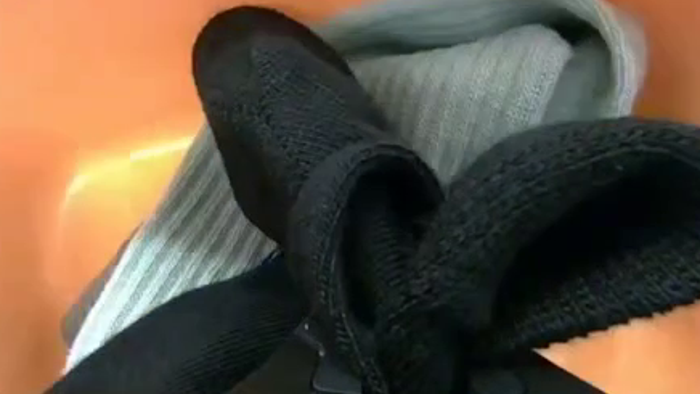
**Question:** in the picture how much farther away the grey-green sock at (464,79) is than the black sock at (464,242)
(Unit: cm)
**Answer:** 4.6 centimeters

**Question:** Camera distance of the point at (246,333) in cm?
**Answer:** 10.1 centimeters

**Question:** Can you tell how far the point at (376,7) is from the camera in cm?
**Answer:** 11.6 centimeters

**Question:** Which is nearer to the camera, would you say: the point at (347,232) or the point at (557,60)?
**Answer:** the point at (347,232)

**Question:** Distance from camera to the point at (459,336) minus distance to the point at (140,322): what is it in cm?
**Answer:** -3.8 centimeters

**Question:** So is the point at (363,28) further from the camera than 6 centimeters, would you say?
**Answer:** yep

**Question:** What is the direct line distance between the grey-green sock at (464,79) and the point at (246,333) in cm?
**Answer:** 7.1 centimeters

